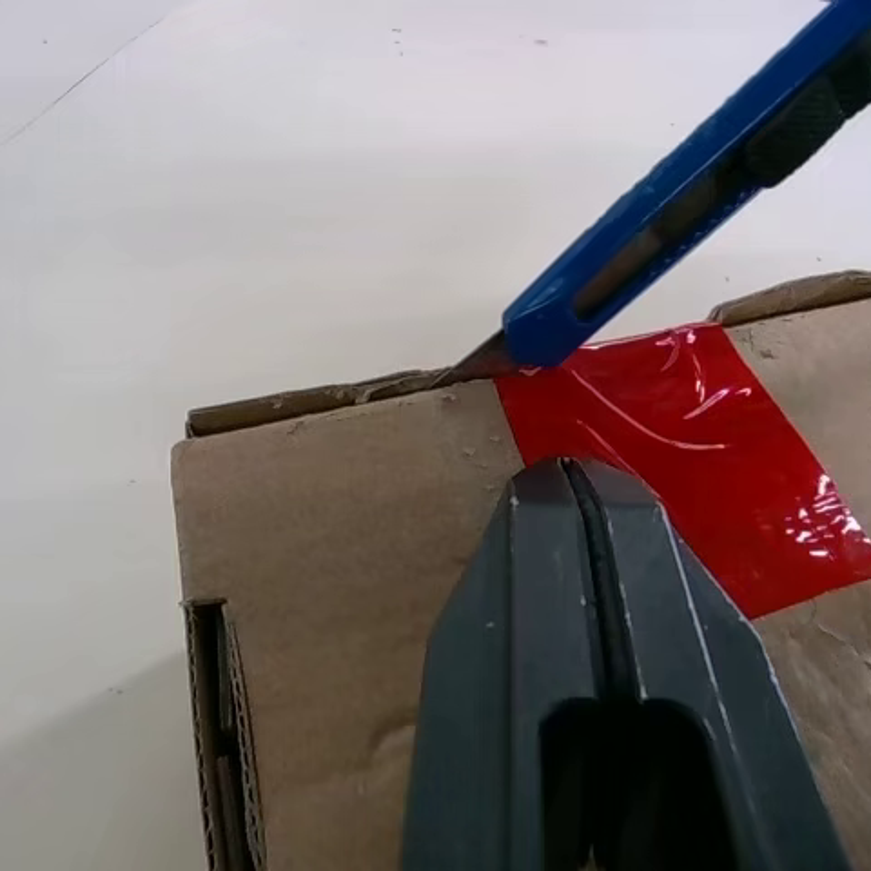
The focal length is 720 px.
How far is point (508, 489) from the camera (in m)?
0.09
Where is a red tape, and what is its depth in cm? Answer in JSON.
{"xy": [666, 407], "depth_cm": 11.8}
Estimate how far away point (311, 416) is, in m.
0.11
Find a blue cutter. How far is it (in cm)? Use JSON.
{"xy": [835, 64], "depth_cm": 9.1}
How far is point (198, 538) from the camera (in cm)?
10.0
